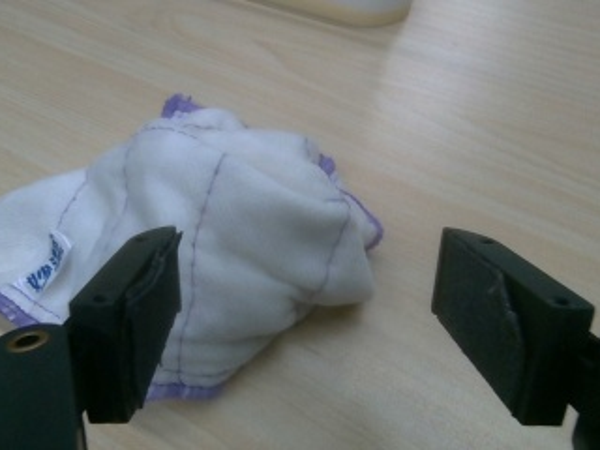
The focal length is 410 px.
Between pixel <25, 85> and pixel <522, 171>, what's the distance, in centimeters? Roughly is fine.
Approximately 28 centimeters.
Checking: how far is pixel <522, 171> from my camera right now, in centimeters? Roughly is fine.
Pixel <522, 171> sits about 21 centimeters away.
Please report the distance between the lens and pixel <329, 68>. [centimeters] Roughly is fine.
I'd estimate 25 centimeters.
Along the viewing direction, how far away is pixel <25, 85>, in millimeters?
Roughly 234 millimeters.
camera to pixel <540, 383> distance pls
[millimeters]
About 72 millimeters.
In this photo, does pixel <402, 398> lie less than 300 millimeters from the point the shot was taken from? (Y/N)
Y
